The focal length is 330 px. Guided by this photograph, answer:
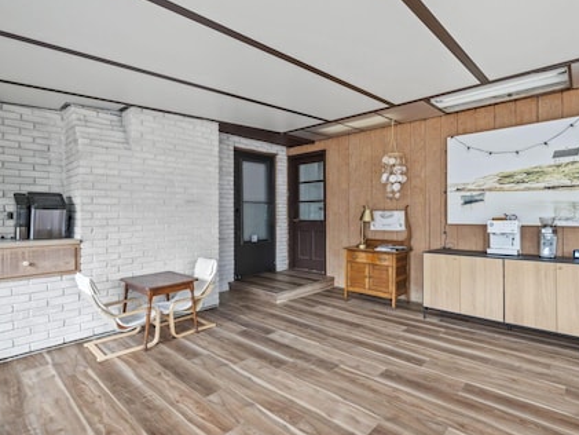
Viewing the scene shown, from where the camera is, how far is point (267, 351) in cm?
323

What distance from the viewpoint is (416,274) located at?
4.56m

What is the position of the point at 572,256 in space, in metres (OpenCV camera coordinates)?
(2.99, 0.41, 3.09)

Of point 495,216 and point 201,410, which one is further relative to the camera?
point 495,216

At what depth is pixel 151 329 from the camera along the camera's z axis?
4.08 m

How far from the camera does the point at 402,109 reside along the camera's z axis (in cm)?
398

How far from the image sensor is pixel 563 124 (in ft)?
10.4

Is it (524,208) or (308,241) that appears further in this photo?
(308,241)

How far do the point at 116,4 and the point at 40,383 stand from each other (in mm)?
2914

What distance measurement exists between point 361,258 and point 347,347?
1.72 metres

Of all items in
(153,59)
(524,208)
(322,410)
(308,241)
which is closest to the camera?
(322,410)

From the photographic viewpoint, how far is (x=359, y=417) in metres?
2.14

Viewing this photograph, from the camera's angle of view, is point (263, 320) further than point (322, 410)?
Yes

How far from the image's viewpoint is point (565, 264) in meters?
2.85

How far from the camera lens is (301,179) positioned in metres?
6.35

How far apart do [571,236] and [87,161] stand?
539 cm

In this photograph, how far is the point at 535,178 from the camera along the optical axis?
3374 millimetres

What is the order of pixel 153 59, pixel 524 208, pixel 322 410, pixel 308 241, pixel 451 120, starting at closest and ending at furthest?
1. pixel 322 410
2. pixel 153 59
3. pixel 524 208
4. pixel 451 120
5. pixel 308 241

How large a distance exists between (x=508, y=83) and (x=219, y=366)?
152 inches

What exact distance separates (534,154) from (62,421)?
482 centimetres

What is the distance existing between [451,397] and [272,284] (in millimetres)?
3401

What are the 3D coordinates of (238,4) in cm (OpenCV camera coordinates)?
(-29, -130, 204)

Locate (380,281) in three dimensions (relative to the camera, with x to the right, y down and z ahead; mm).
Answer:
(1311, 898, 4497)
